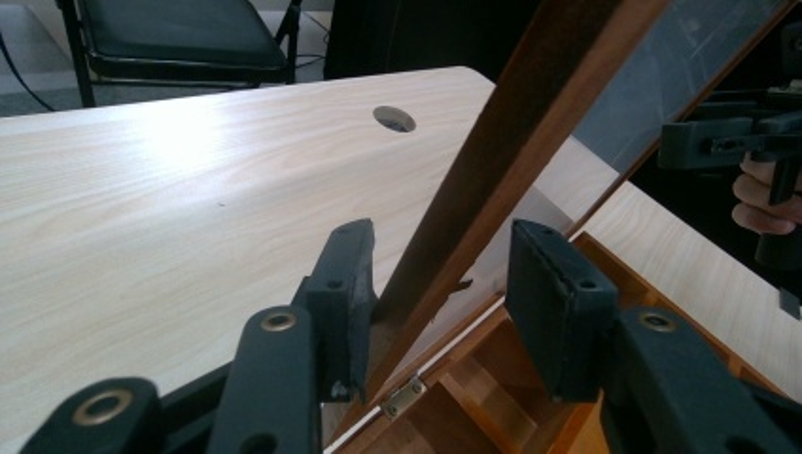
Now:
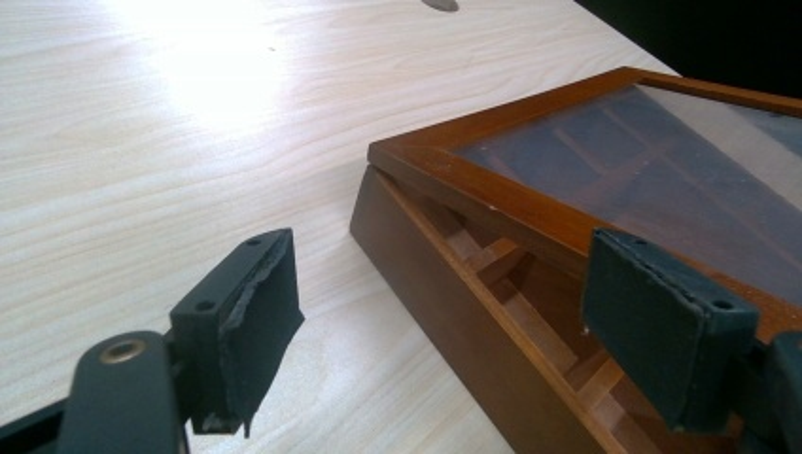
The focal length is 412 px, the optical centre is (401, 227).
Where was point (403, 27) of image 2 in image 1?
[361, 157]
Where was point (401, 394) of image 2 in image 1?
out of view
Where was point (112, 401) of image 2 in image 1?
on the gripper
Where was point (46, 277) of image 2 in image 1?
out of view
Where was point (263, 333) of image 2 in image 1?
on the gripper
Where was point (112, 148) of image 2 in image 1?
[18, 379]
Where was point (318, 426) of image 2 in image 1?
out of view
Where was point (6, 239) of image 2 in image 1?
out of view
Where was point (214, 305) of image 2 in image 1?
on the gripper
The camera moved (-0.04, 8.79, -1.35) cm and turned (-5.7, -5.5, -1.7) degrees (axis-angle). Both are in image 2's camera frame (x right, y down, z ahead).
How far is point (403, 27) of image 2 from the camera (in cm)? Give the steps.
Same point in image 1: (361, 157)
Lens distortion: small
Corrected for the turn = (361, 157) rotated by (5.7, 5.5, 1.7) degrees = (403, 114)
Shift in y = 114 - 27 = 87 px
Pixels from centre = 114 - 227 = -113 px
Depth = (focal length * move down - pixels from centre * move ahead) / shift = (412 * 8.79 - (-113) * (-1.35)) / 87 = (3621.48 - 152.55) / 87 = 3468.93 / 87 = 39.9 cm
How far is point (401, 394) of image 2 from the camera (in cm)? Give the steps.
Same point in image 1: out of view, so can't triangulate
Estimated depth ~ 18.4 cm
